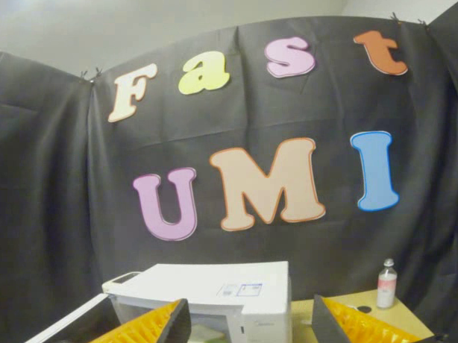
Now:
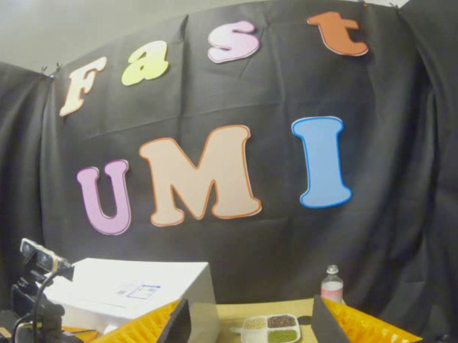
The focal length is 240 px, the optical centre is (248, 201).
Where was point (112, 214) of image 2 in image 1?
[175, 220]
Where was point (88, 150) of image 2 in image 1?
[146, 158]
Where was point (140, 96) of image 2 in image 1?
[201, 106]
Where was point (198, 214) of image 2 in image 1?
[268, 218]
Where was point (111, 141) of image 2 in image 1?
[173, 149]
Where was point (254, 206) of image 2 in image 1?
[319, 210]
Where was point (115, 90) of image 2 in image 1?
[172, 98]
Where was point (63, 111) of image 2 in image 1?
[112, 117]
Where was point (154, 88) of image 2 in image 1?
[216, 98]
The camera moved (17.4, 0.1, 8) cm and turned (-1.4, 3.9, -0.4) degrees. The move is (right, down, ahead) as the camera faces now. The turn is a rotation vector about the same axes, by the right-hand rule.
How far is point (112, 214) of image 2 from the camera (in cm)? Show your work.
Match in image 1: (175, 220)
Lens distortion: too large to triangulate
Depth by eye ≈ 80.9 cm
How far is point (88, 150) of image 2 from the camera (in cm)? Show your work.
Match in image 1: (146, 158)
Lens distortion: too large to triangulate
Depth by eye ≈ 81.1 cm
